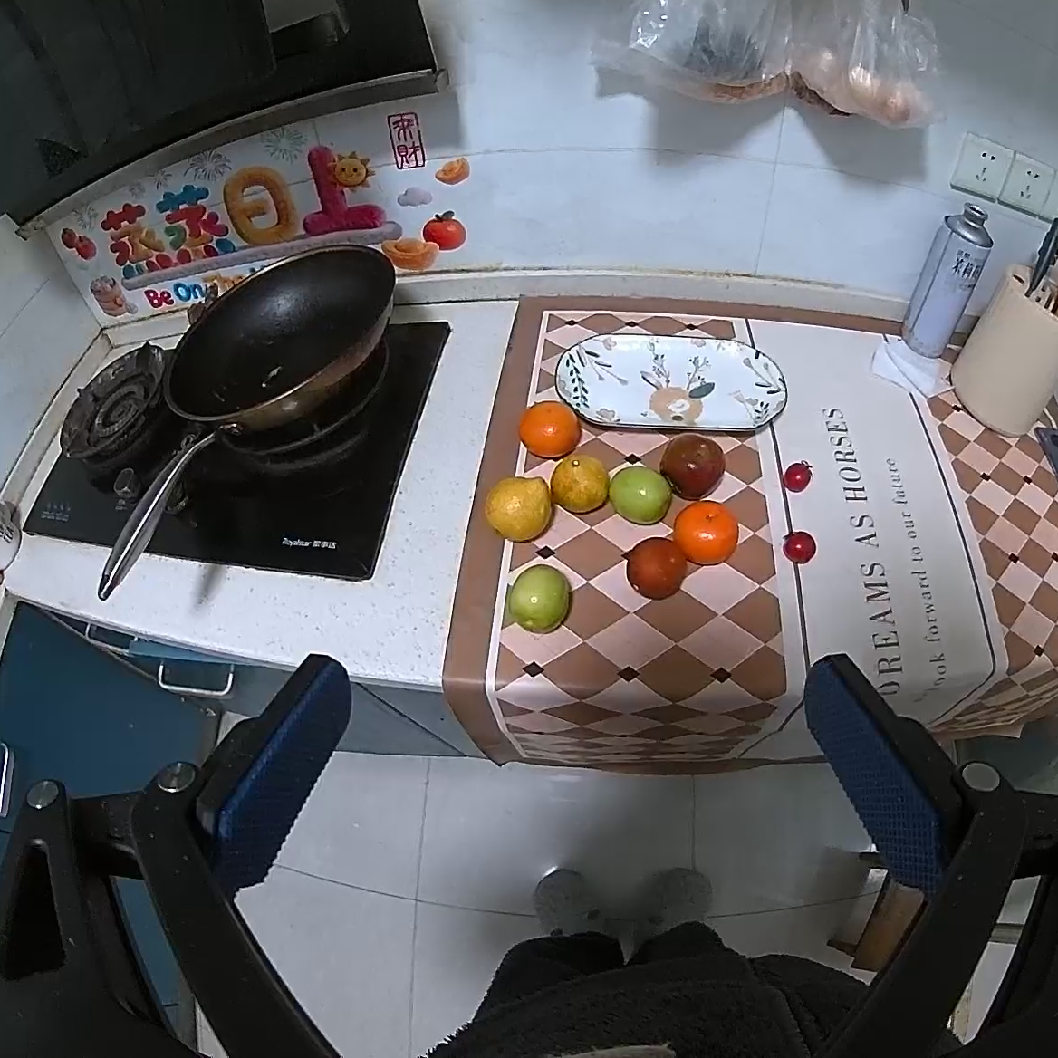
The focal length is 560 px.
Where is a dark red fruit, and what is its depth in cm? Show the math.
Pixel: (691, 466)
Opposite edges: (675, 438), (712, 490)
Size in the image = √((712 - 675)² + (490 - 438)²) = 64 px
Actual size ≈ 6.5 cm
Distance from the camera = focal length × actual size / size in the image = 560 × 6.5 / 64 = 56.9 cm
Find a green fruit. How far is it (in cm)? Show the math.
Pixel: (540, 597)
Opposite edges: (528, 631), (550, 565)
Size in the image = √((550 - 528)² + (631 - 565)²) = 70 px
Actual size ≈ 6.1 cm
Distance from the camera = focal length × actual size / size in the image = 560 × 6.1 / 70 = 48.8 cm
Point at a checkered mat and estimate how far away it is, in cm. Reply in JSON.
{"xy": [635, 651], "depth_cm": 48.5}
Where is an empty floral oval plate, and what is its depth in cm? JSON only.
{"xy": [668, 384], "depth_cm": 66.7}
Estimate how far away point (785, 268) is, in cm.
72.6
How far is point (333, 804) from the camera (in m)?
1.069
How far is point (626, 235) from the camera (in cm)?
70.8
